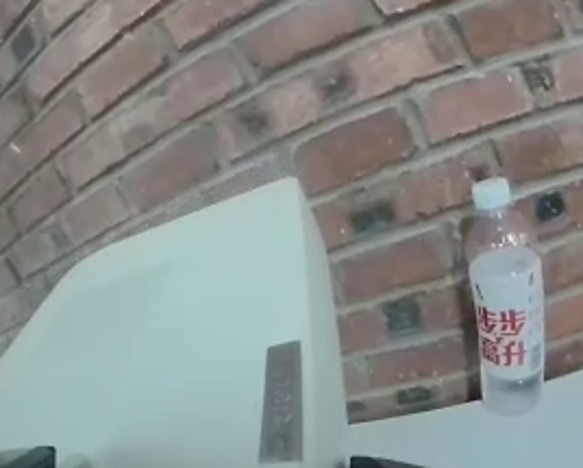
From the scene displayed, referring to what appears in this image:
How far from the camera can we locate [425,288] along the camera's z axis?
338 millimetres

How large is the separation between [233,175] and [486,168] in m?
0.237

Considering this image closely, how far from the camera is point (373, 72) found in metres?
0.296

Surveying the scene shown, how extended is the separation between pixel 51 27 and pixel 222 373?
1.411 ft

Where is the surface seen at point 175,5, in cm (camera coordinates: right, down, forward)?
(-9.9, -22.9, 28.9)

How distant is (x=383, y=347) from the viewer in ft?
1.173

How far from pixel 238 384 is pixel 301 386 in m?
0.019

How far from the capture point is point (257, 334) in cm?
10.0

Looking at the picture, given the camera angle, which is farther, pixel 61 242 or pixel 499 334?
pixel 61 242

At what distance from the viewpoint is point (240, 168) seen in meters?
0.325

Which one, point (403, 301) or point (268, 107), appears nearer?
point (268, 107)

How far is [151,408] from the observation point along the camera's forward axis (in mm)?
85

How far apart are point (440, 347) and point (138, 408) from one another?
34.8cm

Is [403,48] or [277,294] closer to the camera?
[277,294]

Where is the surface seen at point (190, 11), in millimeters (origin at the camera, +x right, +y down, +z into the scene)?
(-84, -219, 290)

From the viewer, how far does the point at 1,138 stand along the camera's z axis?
0.331m

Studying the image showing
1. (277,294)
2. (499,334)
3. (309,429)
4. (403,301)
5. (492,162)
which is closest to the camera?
(309,429)

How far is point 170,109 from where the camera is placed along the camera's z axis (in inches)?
12.38

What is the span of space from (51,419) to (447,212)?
0.341 metres

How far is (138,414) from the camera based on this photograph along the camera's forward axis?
83mm

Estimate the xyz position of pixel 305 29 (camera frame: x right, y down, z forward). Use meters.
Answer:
(0.020, -0.184, 0.290)

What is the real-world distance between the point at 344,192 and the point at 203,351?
25.0cm

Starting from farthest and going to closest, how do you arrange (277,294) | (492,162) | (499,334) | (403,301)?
(403,301), (492,162), (499,334), (277,294)
